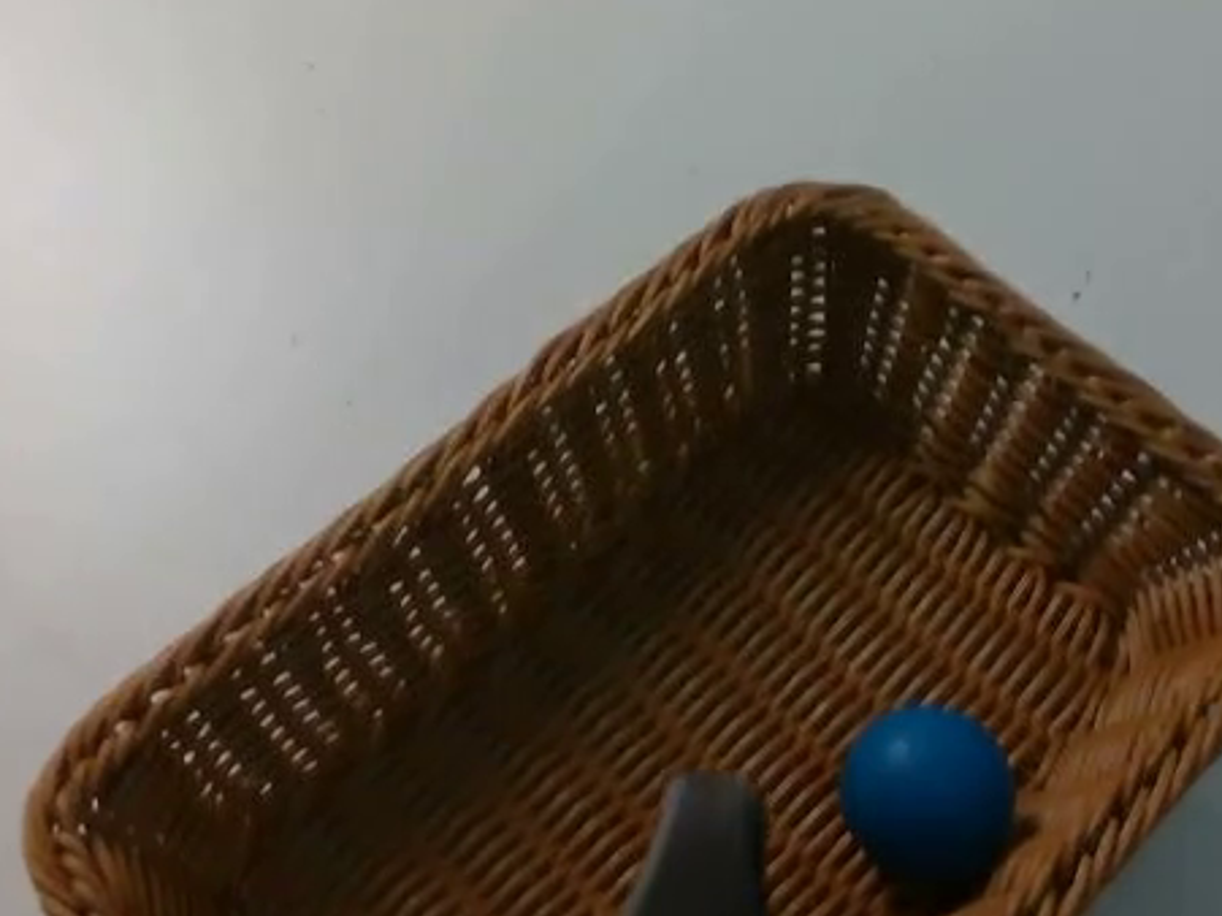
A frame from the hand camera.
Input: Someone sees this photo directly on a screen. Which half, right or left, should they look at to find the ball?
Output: right
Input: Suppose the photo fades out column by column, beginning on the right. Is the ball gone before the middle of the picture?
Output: yes
